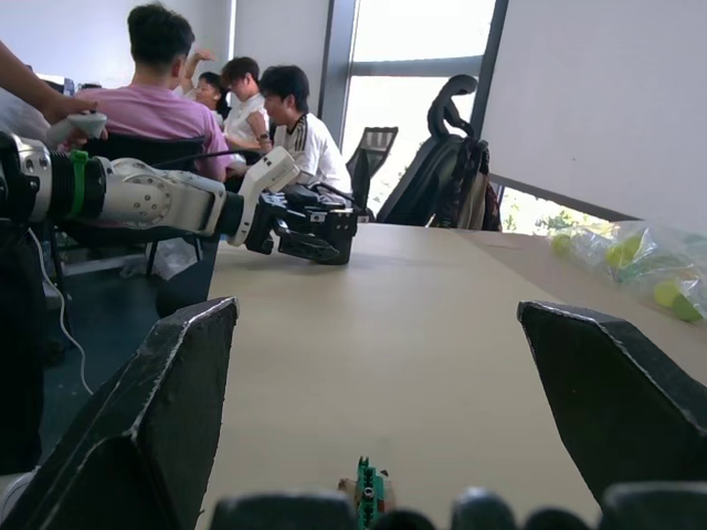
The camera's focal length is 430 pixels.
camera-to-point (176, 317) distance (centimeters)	8.0
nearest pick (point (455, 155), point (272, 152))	point (272, 152)
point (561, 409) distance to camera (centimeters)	8.6
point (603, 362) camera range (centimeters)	7.3
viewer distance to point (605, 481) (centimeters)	7.3
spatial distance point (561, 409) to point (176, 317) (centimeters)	7.8
